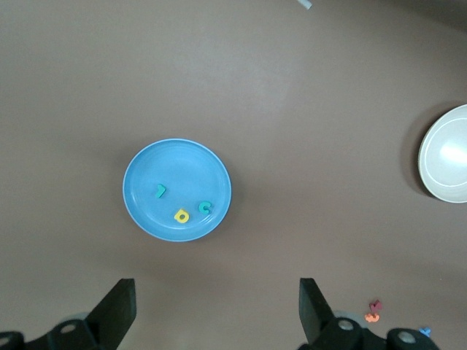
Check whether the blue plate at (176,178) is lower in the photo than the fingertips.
no
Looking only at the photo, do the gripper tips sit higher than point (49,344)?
yes
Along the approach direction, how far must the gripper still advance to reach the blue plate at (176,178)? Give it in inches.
14.8 inches
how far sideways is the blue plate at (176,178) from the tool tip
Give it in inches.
left: 4.1 inches
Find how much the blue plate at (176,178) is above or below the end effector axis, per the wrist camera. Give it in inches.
up: 1.1 inches
